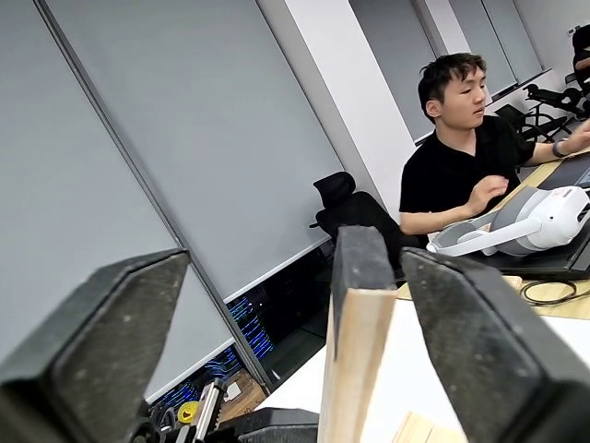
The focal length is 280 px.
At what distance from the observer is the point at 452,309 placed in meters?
0.068

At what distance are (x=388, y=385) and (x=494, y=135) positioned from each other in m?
0.991

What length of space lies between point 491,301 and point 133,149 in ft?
5.302

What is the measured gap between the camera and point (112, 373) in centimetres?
6.2

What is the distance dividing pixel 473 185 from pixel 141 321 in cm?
116.0

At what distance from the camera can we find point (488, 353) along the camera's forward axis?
0.056 meters

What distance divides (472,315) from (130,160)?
1581 mm

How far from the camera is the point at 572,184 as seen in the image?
2.523ft

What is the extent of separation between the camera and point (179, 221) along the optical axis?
4.661 ft

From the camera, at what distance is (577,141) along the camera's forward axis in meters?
0.956

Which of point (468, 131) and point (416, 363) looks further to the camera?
point (468, 131)

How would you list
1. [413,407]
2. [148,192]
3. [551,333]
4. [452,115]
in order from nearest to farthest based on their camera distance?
[551,333] < [413,407] < [452,115] < [148,192]

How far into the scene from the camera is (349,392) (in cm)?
8.6

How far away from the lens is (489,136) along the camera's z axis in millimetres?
995

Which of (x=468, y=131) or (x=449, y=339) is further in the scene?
(x=468, y=131)

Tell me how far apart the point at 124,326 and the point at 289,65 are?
1.943 m

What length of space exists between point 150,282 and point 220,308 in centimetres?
144.9

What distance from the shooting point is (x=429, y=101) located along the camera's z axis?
0.948 m

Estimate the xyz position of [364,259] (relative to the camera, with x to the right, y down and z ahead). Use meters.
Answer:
(0.021, 0.007, 0.083)

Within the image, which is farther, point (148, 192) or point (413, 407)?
point (148, 192)

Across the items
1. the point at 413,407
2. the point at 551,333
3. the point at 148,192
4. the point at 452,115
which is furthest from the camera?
the point at 148,192

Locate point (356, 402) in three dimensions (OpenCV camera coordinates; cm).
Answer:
(1.9, 5.2, 8.8)

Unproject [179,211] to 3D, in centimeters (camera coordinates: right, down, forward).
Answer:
(-58.9, -13.2, 142.3)
